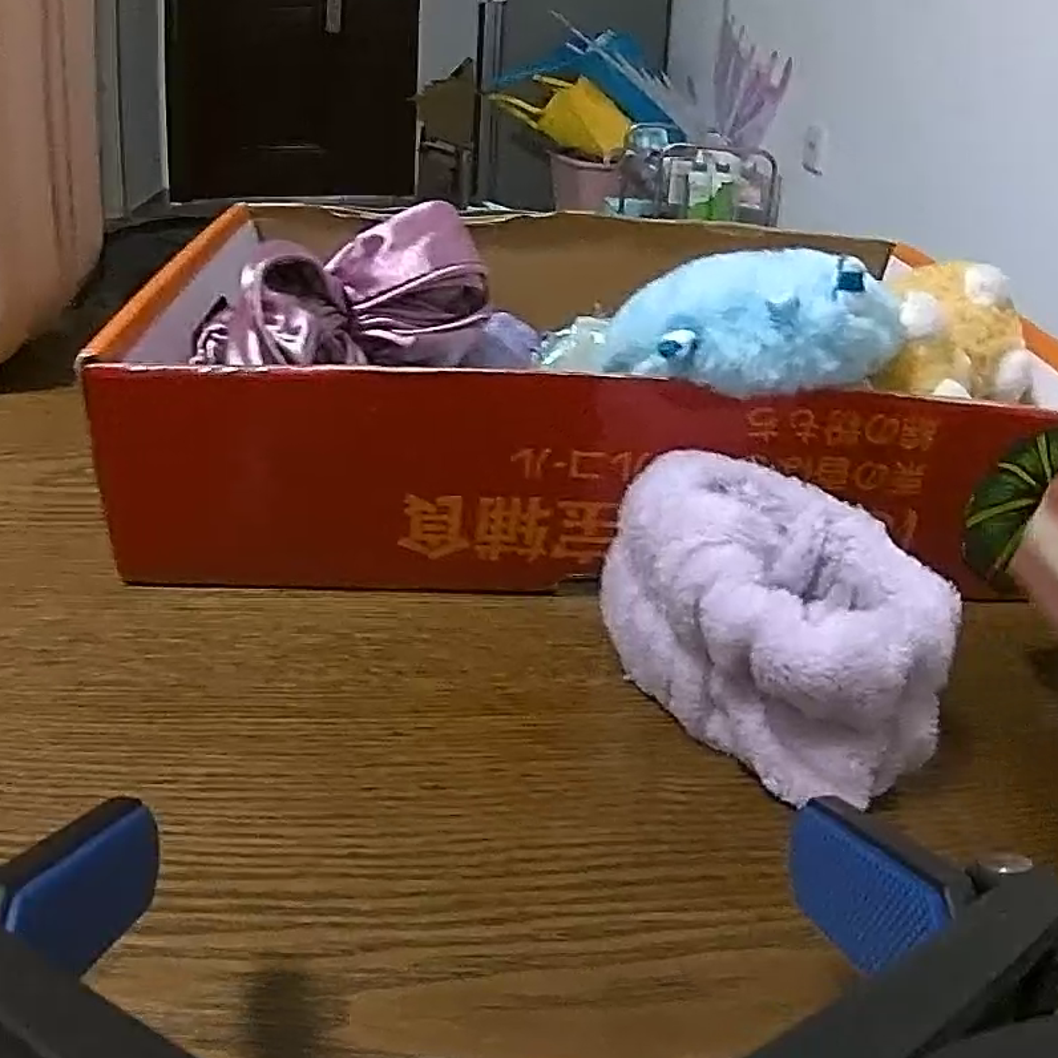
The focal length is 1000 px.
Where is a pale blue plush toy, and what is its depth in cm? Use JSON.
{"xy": [744, 324], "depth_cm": 23.9}
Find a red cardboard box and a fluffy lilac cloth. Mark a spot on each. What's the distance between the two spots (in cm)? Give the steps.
Red cardboard box: at (331, 475), depth ~ 26.7 cm
Fluffy lilac cloth: at (759, 601), depth ~ 20.2 cm
Offset in the image plane ~ 10.3 cm
Depth offset = 26.7 - 20.2 = 6.5 cm
Total distance = sqrt(offset in the image plane**2 + depth offset**2) = sqrt(10.3**2 + 6.5**2) = 12.2 cm
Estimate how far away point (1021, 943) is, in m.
0.077
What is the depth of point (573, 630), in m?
0.275
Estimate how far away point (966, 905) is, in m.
0.093
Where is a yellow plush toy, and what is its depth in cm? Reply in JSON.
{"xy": [958, 348], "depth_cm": 29.9}
